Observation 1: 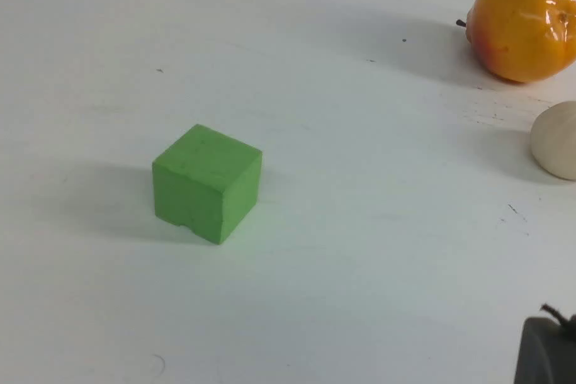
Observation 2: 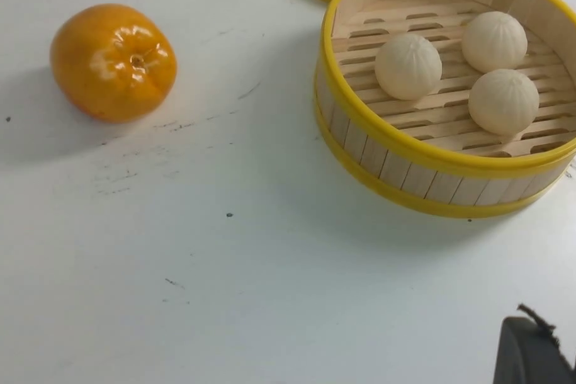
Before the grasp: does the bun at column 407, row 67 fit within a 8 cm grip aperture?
Yes.
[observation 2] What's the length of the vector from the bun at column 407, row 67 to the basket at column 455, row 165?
8.9 cm.
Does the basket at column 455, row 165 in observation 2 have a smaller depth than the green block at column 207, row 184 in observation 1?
No.
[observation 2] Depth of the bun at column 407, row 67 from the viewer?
40.5 cm.
